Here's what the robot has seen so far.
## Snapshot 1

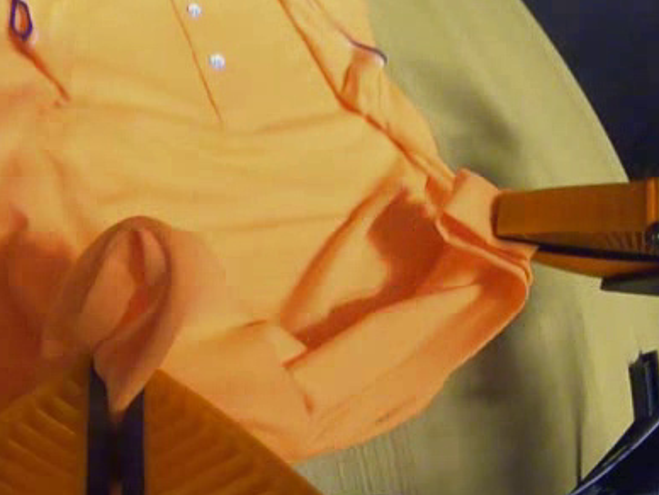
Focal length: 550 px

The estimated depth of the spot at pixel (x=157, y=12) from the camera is 10.7 in.
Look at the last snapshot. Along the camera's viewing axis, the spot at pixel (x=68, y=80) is 8.5 in out.
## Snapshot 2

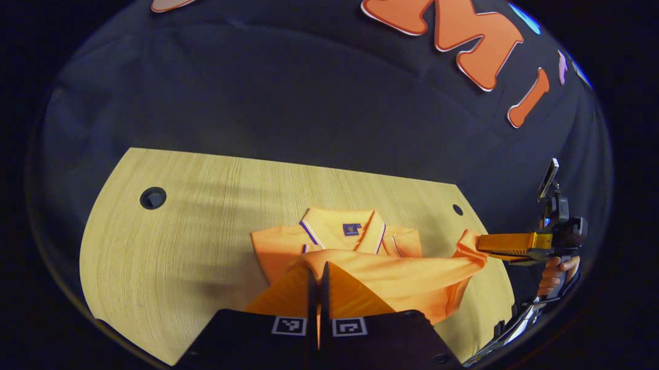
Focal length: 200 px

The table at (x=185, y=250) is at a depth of 8.7 in.
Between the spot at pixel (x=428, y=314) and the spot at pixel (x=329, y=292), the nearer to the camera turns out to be the spot at pixel (x=329, y=292).
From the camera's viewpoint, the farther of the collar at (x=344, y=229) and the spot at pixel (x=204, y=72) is the collar at (x=344, y=229).
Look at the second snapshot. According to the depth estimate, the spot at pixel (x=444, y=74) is 11.0 in from the camera.
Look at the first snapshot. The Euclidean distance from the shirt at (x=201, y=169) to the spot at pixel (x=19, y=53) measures 4.2 in.
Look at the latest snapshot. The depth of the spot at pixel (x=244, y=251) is 10.5 in.
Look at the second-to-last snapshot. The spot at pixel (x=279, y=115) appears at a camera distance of 11.6 in.
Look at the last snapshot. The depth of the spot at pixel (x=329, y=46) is 8.7 in.
